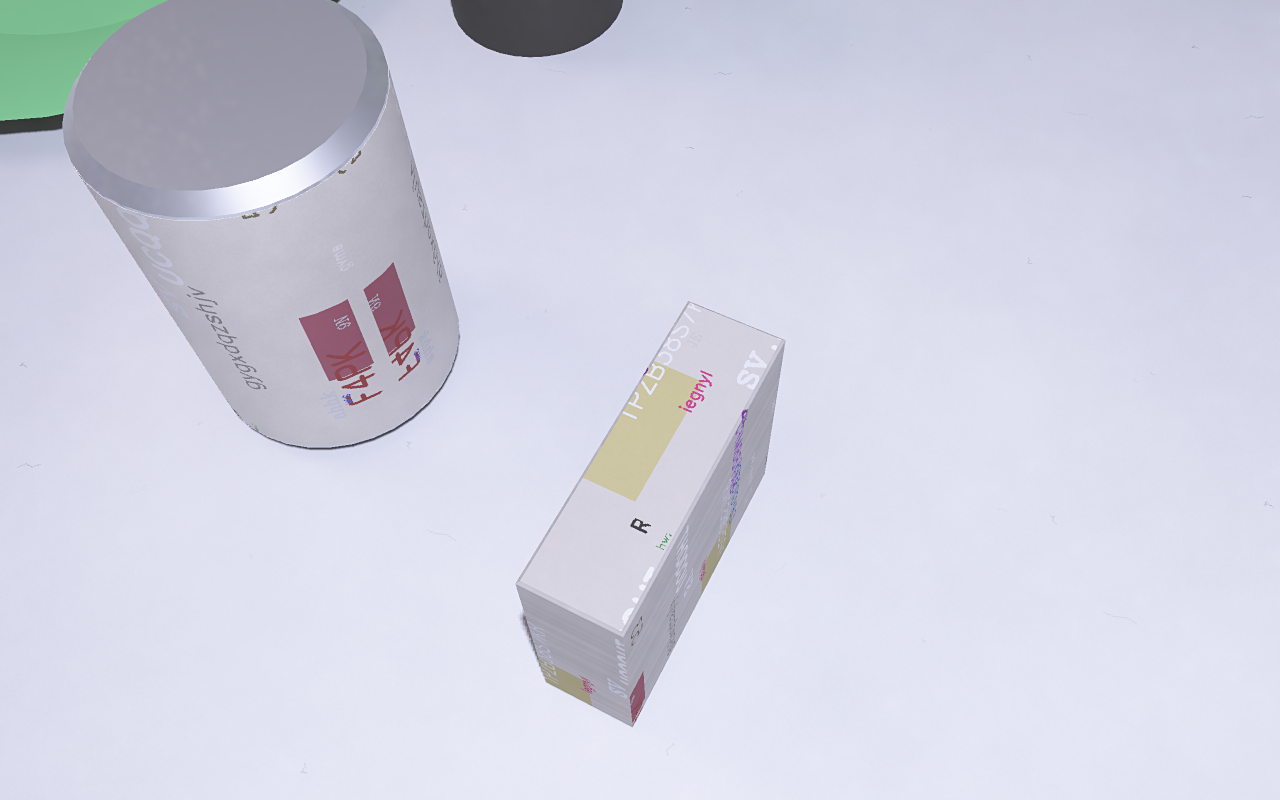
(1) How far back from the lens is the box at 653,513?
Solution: 24.2 centimeters.
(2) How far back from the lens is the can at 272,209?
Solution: 24.3 centimeters.
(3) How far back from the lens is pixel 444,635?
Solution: 30.2 centimeters.
